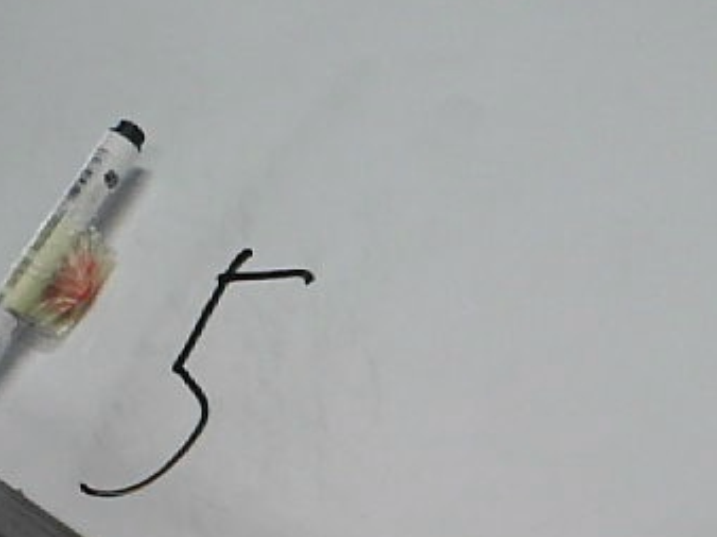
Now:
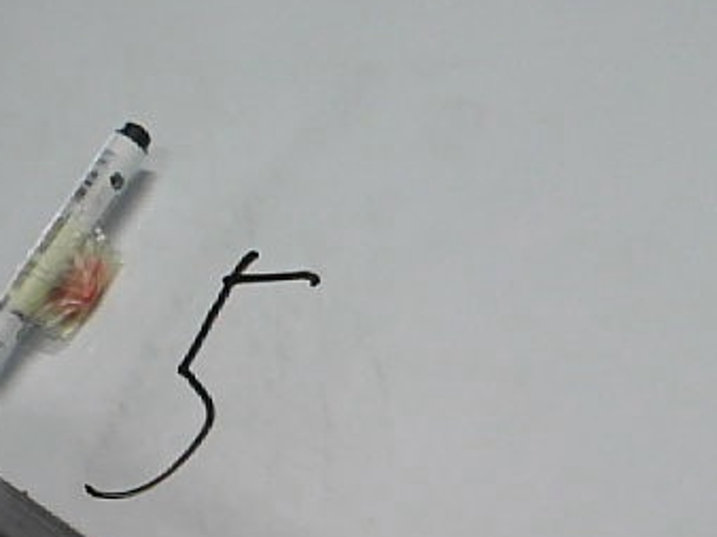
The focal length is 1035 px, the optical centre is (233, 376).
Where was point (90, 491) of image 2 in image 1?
[85, 489]
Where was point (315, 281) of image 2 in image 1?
[308, 278]
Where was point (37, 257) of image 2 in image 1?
[31, 255]
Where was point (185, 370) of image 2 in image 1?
[179, 368]
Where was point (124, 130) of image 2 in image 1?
[118, 128]
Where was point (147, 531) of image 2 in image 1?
[142, 529]
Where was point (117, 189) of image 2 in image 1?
[111, 187]
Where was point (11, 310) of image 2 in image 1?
[5, 309]
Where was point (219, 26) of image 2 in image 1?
[214, 24]
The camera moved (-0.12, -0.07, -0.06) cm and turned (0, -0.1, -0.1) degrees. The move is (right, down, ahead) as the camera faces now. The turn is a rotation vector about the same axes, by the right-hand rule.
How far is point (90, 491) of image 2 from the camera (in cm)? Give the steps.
Match in image 1: (85, 489)
Lens distortion: small
Corrected for the turn = (85, 489) rotated by (0, 0.1, 0.1) degrees = (87, 489)
Shift in x = 87 - 90 = -3 px, too small to triangulate
Depth ~ 39.5 cm
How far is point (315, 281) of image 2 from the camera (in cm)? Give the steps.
Match in image 1: (308, 278)
Lens distortion: small
Corrected for the turn = (308, 278) rotated by (0, 0.1, 0.1) degrees = (310, 278)
Shift in x = 310 - 315 = -5 px, too small to triangulate
Depth ~ 38.3 cm
